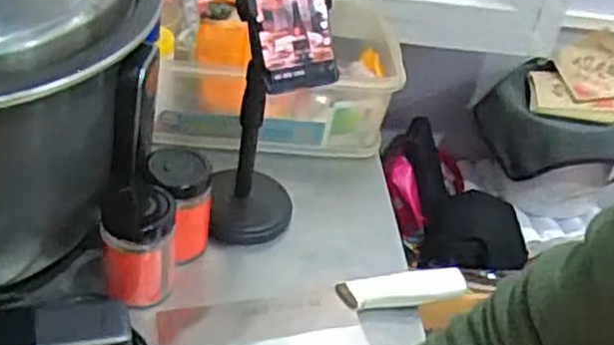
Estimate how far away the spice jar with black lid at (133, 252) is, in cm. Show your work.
Opposite edges: (142, 179), (134, 308)
Actual span ≈ 11.8 cm
Span in the image = sqrt((142 - 134)^2 + (308 - 179)^2) = 129 px
Focal length ≈ 740 px
Depth = focal length * actual span / span in the image = 740 * 11.8 / 129 = 67.7 cm
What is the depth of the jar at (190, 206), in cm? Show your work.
Opposite edges: (165, 146), (199, 256)
Actual span ≈ 11.4 cm
Span in the image = sqrt((199 - 165)^2 + (256 - 146)^2) = 115 px
Depth = focal length * actual span / span in the image = 740 * 11.4 / 115 = 73.4 cm
